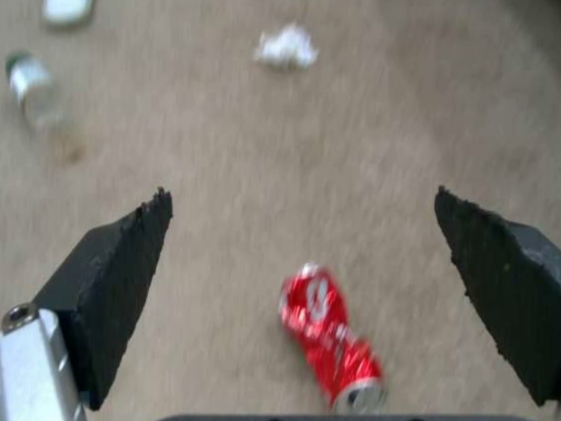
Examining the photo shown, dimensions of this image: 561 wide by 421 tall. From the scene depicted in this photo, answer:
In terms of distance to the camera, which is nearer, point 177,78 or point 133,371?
point 133,371

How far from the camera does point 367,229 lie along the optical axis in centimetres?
43.9

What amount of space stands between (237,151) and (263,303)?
0.189 metres

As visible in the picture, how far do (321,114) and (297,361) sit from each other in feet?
1.023

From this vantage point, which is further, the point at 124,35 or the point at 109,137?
the point at 124,35

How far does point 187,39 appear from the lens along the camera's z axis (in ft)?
2.002

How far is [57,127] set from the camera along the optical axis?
480mm

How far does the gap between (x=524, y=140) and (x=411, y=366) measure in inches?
15.56

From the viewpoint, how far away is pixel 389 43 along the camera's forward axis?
2.162 feet

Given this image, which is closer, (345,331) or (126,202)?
(345,331)

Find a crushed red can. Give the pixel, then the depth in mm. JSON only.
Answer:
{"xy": [332, 333], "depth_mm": 327}

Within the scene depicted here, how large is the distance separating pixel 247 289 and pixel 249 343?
49mm

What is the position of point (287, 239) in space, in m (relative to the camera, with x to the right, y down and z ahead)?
(0.009, 0.028, 0.422)

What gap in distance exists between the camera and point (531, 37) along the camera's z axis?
2.324 ft

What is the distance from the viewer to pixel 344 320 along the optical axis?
340mm

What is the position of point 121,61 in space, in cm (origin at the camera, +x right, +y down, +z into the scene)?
(-27.9, -19.7, 56.6)

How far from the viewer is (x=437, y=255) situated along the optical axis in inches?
16.80

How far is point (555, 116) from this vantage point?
584mm
